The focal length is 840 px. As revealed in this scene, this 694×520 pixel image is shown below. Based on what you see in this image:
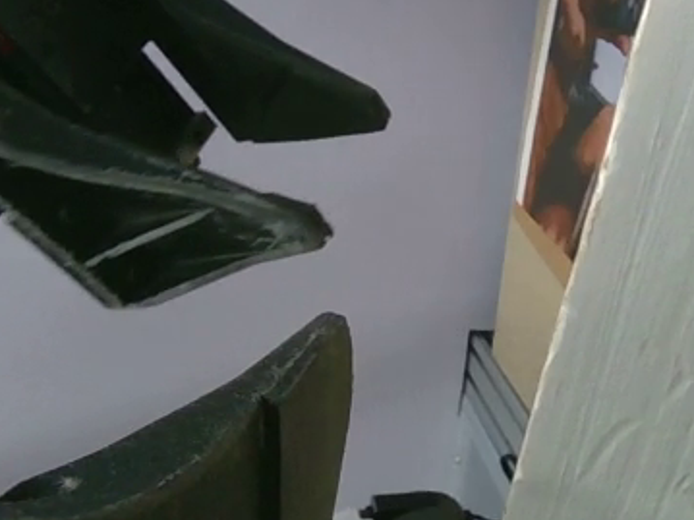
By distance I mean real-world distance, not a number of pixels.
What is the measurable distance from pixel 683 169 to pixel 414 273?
29.24 inches

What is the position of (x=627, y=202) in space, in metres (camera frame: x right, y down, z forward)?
(0.024, -0.005, 0.069)

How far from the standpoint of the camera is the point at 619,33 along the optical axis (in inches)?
20.77

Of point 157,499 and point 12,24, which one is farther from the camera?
point 12,24

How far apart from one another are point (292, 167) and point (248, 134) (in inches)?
17.14

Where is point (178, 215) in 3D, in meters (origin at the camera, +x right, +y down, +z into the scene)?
(-0.049, -0.014, 0.269)

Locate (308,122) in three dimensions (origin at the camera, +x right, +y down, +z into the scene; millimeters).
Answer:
(-13, -49, 308)

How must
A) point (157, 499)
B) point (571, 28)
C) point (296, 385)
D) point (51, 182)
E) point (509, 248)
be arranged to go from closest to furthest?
point (157, 499), point (296, 385), point (51, 182), point (571, 28), point (509, 248)

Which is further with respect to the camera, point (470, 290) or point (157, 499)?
point (470, 290)

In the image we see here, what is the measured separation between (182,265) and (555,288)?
0.41 metres

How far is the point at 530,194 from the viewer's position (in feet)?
2.25

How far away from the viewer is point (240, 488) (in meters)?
0.09

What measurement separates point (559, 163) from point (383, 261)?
0.23 meters

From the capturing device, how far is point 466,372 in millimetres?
850

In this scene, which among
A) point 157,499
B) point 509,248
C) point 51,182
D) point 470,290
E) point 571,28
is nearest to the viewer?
point 157,499

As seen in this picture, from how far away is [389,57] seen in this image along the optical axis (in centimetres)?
72.9

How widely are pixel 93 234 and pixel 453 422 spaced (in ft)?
2.12

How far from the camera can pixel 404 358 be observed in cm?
84.0

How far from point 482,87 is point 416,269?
0.599 feet

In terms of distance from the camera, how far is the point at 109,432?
0.83 meters

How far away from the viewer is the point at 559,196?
623 mm

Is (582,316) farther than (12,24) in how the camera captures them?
No

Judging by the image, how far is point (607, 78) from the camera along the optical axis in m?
0.54
